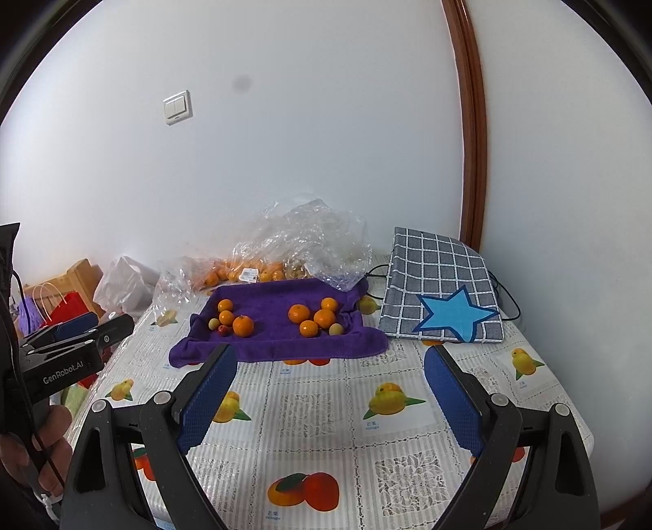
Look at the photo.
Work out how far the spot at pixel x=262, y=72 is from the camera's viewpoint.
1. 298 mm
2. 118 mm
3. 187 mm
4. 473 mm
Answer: 4
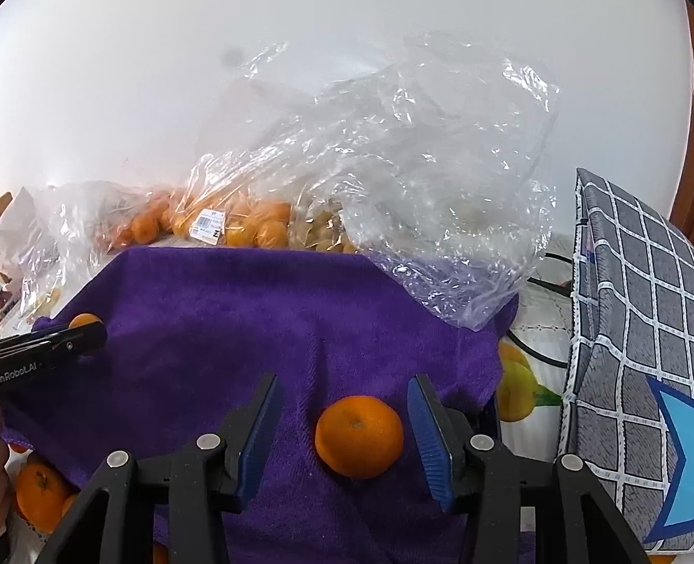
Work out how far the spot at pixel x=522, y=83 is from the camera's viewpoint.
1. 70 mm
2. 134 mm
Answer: 2
